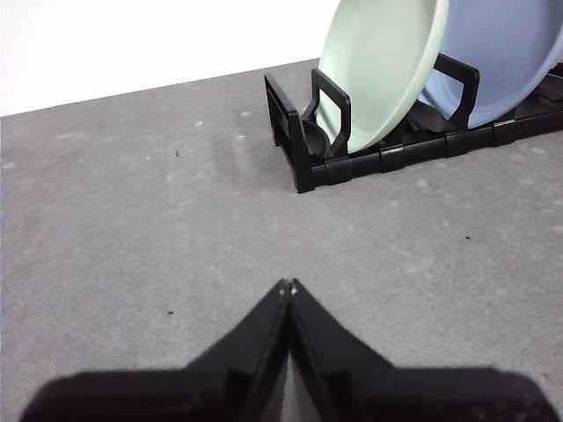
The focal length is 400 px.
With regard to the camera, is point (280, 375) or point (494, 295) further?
point (494, 295)

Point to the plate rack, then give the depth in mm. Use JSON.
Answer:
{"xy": [303, 158], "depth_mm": 357}

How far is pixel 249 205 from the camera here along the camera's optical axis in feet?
1.179

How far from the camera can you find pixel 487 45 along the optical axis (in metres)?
0.390

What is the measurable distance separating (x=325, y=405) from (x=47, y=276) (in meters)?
0.306

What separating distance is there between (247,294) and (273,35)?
54.2 centimetres

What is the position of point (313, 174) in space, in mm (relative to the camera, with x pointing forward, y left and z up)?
(367, -23, 34)

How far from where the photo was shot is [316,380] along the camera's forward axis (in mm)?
81

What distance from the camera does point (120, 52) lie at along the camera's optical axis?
2.099 ft

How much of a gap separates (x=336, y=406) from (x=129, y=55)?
69.7 cm

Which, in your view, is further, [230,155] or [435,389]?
[230,155]

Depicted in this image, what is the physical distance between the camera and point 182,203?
1.228 feet

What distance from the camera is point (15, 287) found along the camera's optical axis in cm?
30.4

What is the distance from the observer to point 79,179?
17.13 inches

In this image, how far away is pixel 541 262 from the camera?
0.263m

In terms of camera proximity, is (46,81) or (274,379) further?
(46,81)

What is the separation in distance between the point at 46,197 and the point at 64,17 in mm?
343

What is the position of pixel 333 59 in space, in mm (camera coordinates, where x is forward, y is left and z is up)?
(443, -50, 169)

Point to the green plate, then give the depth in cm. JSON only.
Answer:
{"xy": [378, 61], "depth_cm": 38.2}
